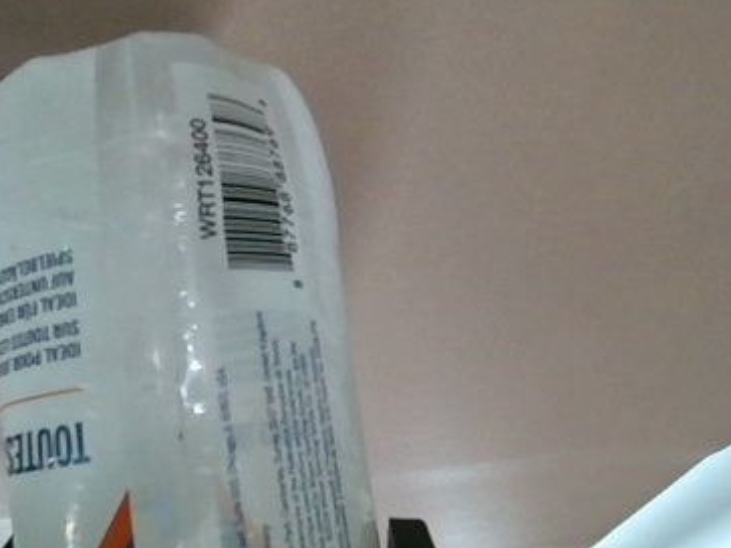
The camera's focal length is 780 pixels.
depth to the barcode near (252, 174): 13.8 centimetres
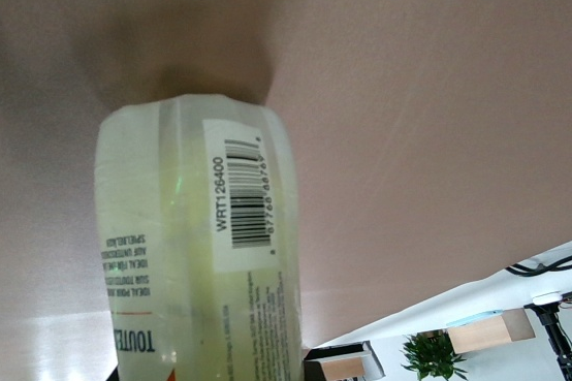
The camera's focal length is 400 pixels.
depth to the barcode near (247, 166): 11.8 centimetres
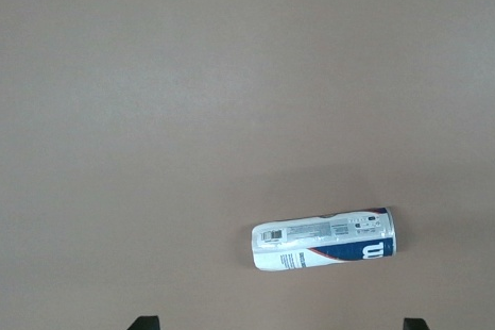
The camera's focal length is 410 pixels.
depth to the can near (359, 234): 59.2 centimetres
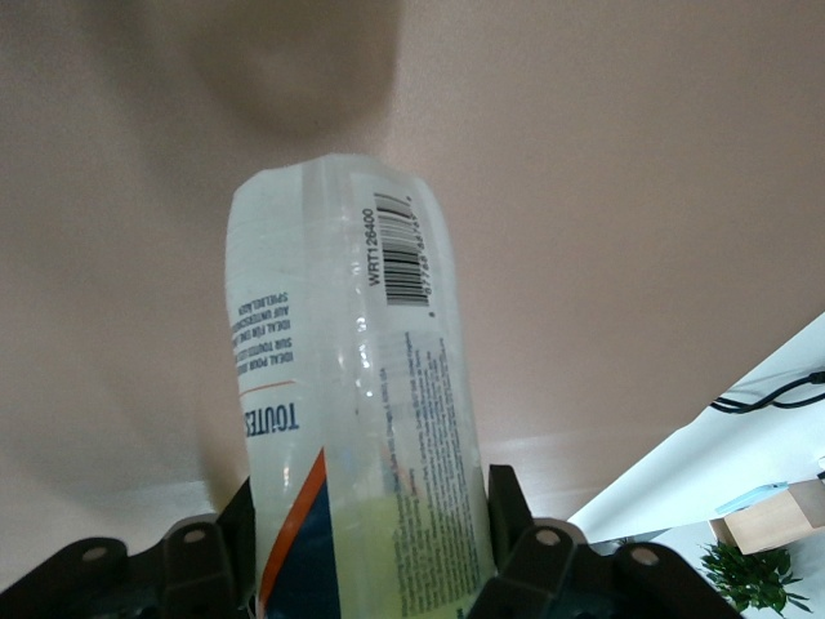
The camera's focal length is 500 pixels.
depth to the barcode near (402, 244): 13.3 centimetres
